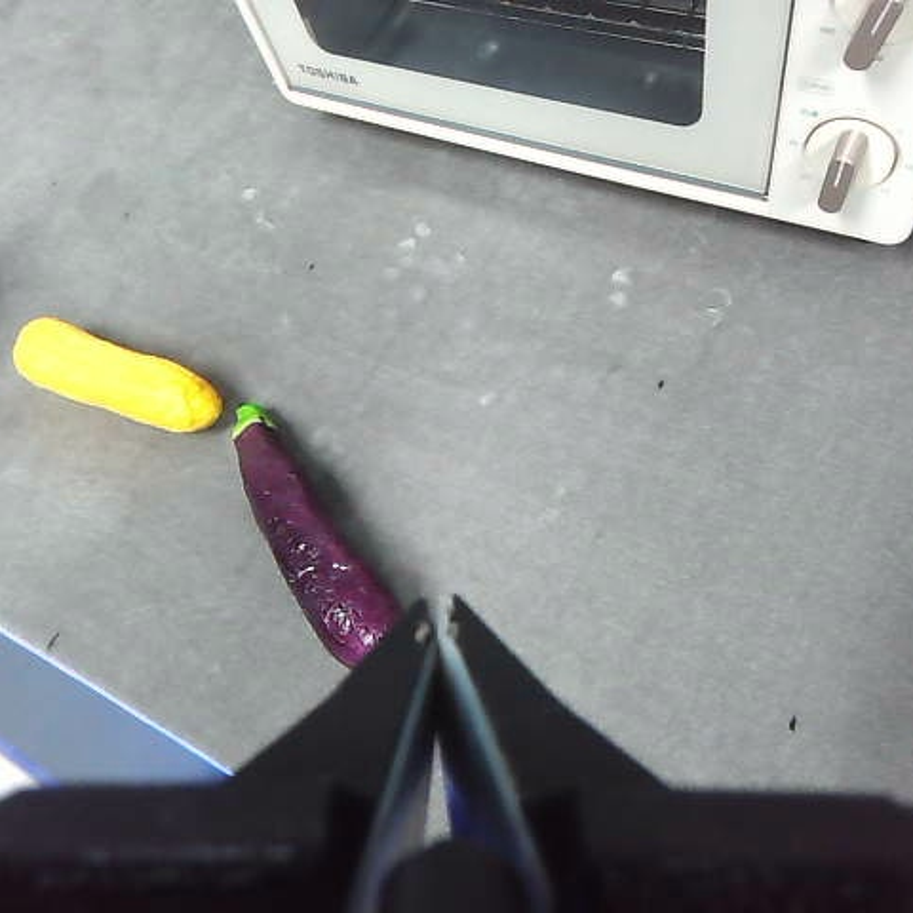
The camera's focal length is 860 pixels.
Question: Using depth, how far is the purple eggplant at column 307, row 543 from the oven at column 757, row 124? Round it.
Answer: 27 centimetres.

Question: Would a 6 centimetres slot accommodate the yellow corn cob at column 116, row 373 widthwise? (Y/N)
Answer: Y.

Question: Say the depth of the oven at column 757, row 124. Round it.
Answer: 37 centimetres.

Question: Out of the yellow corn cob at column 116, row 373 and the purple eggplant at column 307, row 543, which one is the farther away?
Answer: The yellow corn cob.

